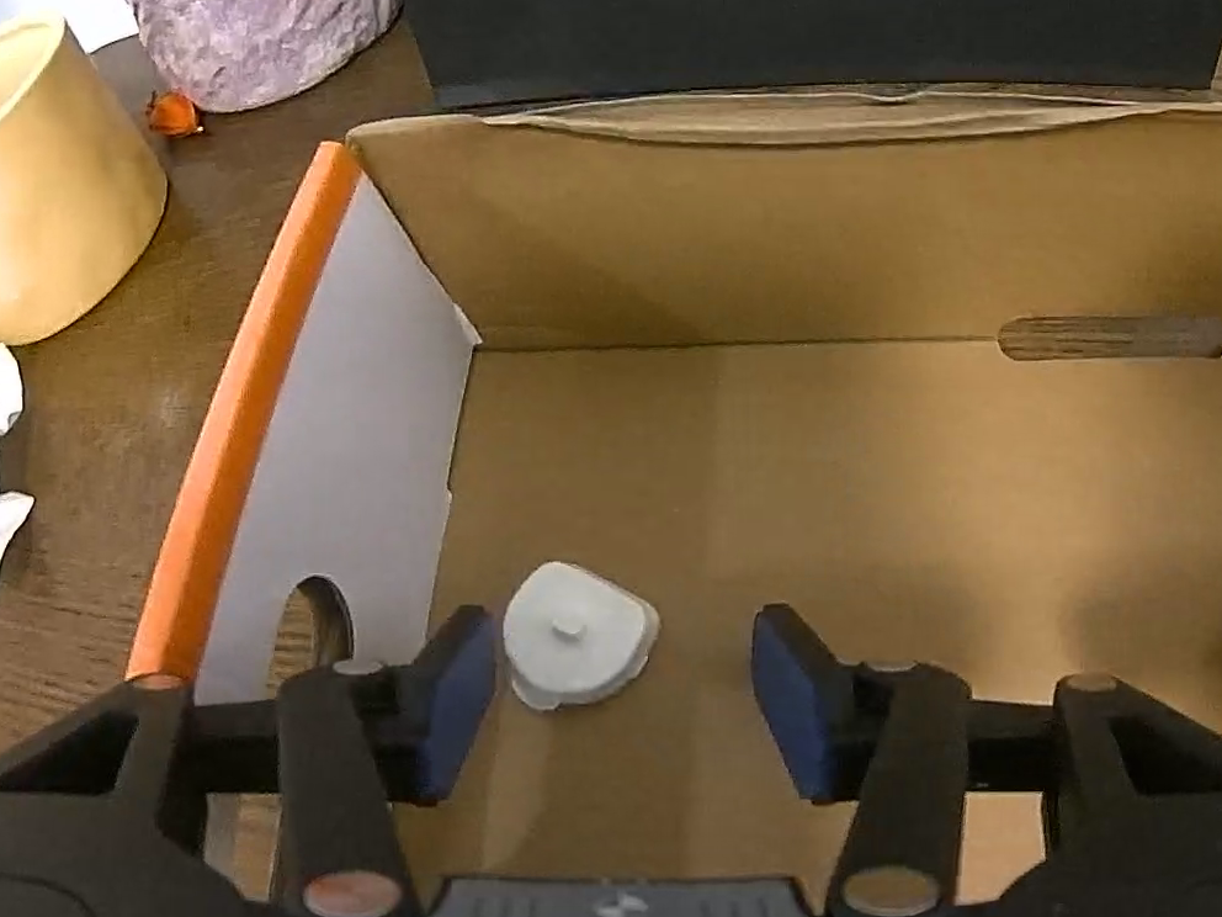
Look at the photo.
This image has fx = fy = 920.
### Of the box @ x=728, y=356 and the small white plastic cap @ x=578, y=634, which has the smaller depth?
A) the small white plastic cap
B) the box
A

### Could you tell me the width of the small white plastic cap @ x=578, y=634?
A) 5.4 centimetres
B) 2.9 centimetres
B

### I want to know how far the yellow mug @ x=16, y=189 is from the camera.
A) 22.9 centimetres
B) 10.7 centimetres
A

